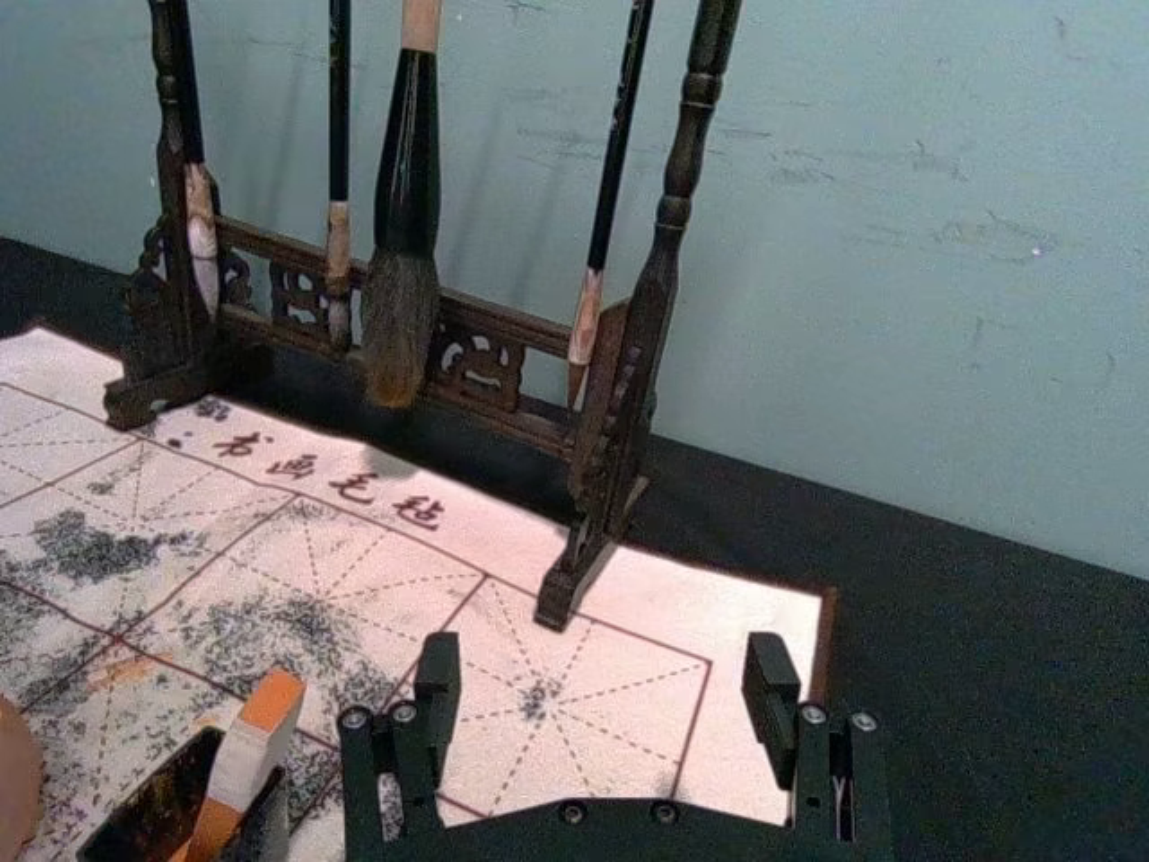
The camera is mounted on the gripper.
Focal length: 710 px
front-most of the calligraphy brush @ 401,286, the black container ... the black container
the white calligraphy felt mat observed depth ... 280 millimeters
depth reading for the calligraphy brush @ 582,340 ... 269 millimeters
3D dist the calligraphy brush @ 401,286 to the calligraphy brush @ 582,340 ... 75 millimeters
